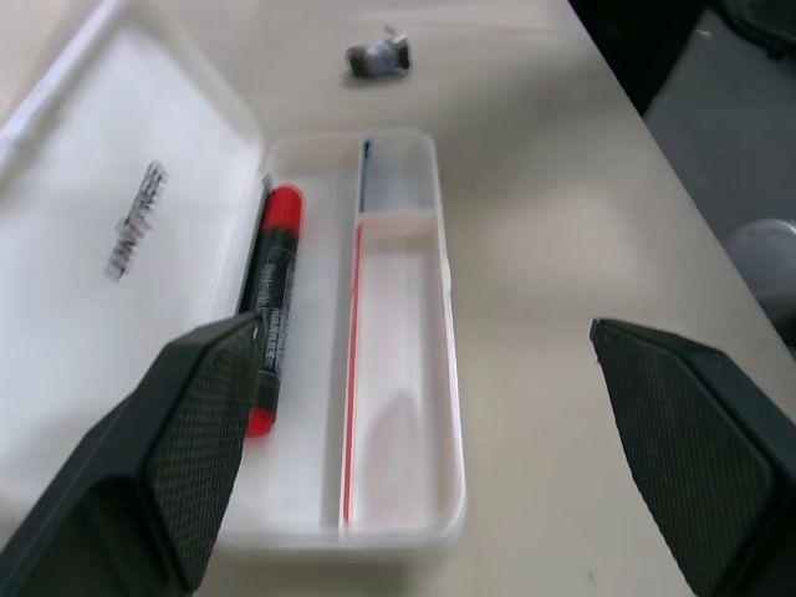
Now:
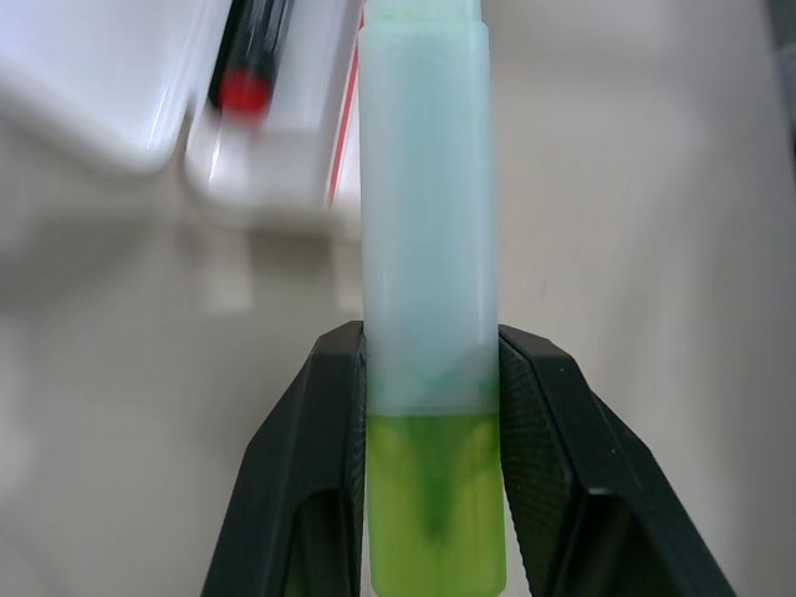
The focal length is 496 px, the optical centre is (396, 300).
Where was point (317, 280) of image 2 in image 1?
out of view
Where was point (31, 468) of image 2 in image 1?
out of view
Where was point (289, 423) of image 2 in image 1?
on the gripper
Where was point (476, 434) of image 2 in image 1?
out of view
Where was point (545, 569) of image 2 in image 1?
on the gripper
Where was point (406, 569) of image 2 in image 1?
out of view
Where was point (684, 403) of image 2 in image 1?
out of view
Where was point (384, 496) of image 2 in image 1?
out of view
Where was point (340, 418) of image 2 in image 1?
on the gripper
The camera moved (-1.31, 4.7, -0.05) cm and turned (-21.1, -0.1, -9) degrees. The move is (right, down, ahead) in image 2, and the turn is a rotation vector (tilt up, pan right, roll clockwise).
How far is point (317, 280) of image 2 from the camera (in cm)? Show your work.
Same point in image 1: out of view, so can't triangulate
Estimated depth ≈ 15.4 cm
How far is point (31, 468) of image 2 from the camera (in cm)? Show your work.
Same point in image 1: out of view, so can't triangulate
Estimated depth ≈ 13.8 cm
